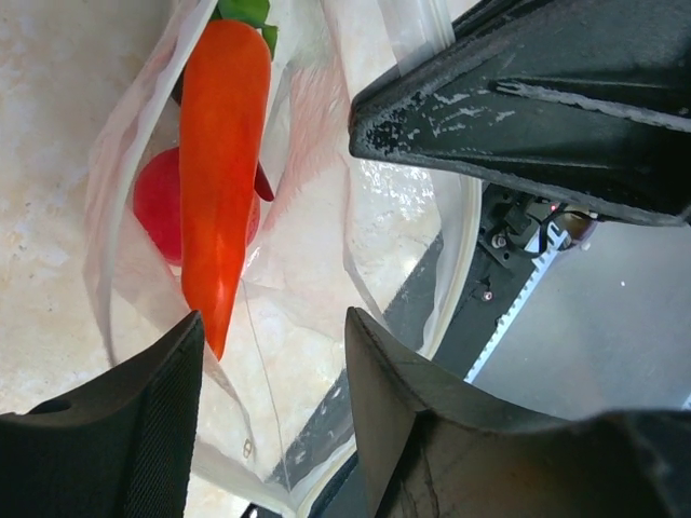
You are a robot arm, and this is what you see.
Give me the side offset to the bag at pixel [320, 248], measured from the fingertips. Roughly is fine.
Roughly 34 mm to the right.
Tell me how much farther the gripper must advance to line up with the orange carrot at pixel [222, 162]. Roughly is fine.
Estimated 90 mm.
Which way should I jog the tool to line it up with the orange carrot at pixel [222, 162], left or right?
The orange carrot at pixel [222, 162]? left.
Along the gripper's forward direction, how far do the fingertips have left to the bag at pixel [320, 248]? Roughly is fine.
Around 171 mm forward.
